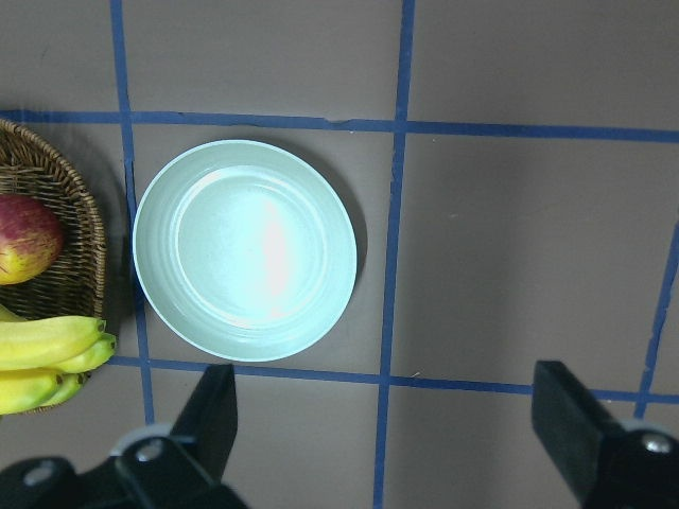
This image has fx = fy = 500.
Prompt: How far is the point at <392, 423> from where the picture was taken? Roughly is fine.
Response: Around 19 inches.

Prompt: So how far away from us is the mint-green plate in this picture? Roughly is fine.
Response: Around 17 inches.

Prompt: If I'm looking through this camera, how far away is the point at <338, 374>? Roughly is fine.
Response: Around 19 inches.

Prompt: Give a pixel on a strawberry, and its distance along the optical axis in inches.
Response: Can't see any strawberry.

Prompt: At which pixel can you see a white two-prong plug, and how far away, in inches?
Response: No white two-prong plug in this image.

